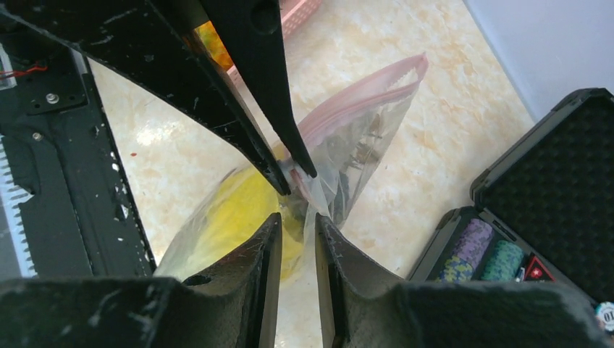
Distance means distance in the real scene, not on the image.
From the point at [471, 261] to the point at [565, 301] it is 44.5 cm.
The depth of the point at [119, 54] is 6.8 cm.
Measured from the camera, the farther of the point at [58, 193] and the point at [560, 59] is the point at [560, 59].
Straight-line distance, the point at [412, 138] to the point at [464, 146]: 10.3 cm.
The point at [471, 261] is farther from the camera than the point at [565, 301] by 38.7 cm.
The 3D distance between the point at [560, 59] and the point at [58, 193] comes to 82.3 cm.
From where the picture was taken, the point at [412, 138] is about 53.0 cm away.
